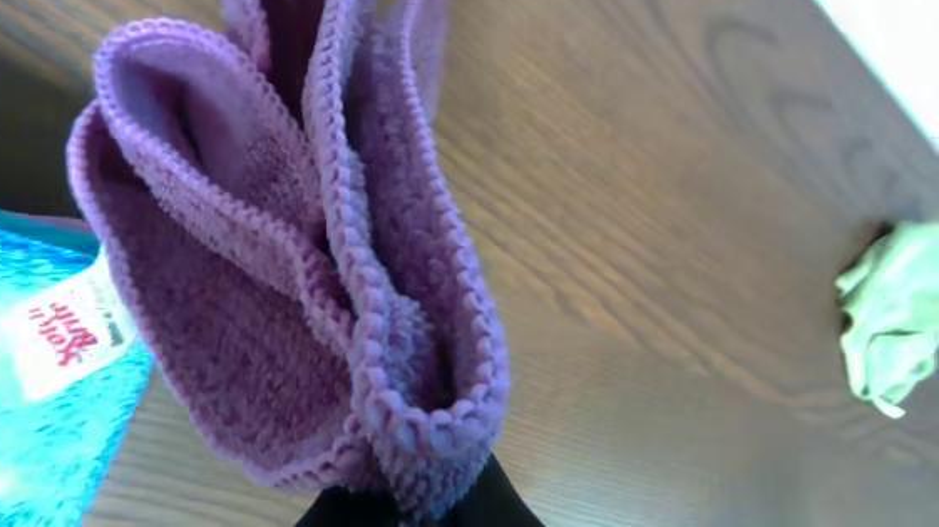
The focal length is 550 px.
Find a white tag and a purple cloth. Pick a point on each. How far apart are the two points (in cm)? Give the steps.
White tag: pixel (71, 325), depth ≈ 16.7 cm
Purple cloth: pixel (394, 393), depth ≈ 6.7 cm
Offset across the image ≈ 10.3 cm
Depth offset = 16.7 - 6.7 = 10.0 cm
Total distance = sqrt(offset across the image^2 + depth offset^2) = sqrt(10.3^2 + 10.0^2) = 14.4 cm
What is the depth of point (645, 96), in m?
0.39
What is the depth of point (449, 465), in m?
0.06
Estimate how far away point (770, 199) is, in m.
0.48
